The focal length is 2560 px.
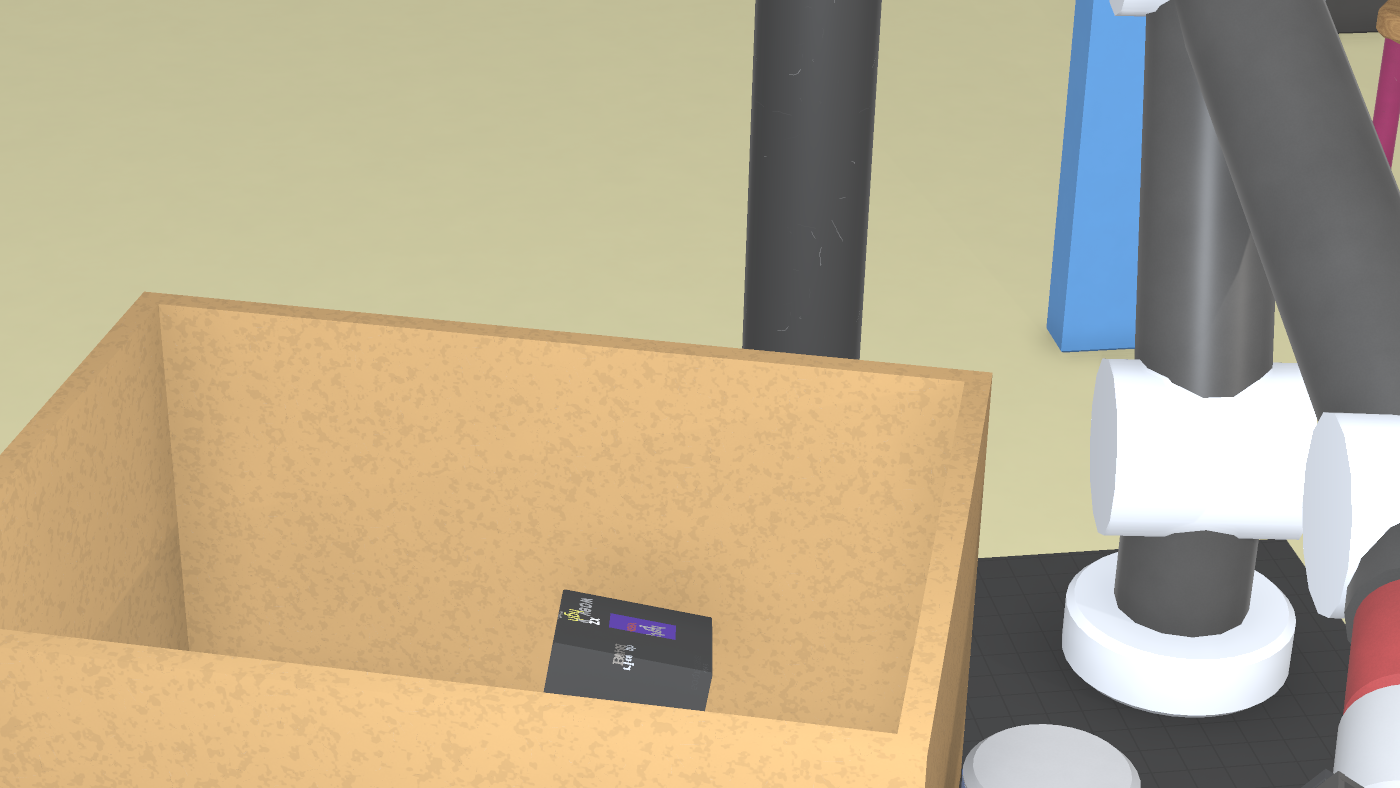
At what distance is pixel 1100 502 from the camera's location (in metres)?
1.291

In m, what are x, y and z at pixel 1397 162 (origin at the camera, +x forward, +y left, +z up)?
(3.634, -0.991, 0.329)

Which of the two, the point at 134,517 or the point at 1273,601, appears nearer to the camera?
the point at 134,517

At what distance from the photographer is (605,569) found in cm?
121.8

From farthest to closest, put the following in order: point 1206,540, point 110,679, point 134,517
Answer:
point 1206,540 → point 134,517 → point 110,679

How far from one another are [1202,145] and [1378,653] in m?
0.321

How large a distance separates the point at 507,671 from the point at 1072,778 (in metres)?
0.316

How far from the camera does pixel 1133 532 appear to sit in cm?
127.3

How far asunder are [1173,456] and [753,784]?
1.356ft

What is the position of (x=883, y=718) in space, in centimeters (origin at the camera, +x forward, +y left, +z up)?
(122.8, -8.8, -15.6)

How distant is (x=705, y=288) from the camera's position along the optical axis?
3.217 metres

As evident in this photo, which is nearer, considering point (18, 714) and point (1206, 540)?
point (18, 714)

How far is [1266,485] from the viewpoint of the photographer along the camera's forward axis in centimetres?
124.5

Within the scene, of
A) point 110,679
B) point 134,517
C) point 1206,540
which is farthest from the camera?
point 1206,540

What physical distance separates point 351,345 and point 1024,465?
1720 millimetres

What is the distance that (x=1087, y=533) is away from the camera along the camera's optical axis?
8.838 ft

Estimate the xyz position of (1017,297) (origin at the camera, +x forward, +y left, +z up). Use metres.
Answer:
(3.210, -0.399, 0.121)

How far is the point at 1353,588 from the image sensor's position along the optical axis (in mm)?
1063

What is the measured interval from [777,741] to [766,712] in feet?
1.139

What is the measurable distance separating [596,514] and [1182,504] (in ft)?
0.948

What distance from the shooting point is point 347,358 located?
119.0cm

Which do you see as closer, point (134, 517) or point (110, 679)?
point (110, 679)

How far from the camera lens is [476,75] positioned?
3.879 metres
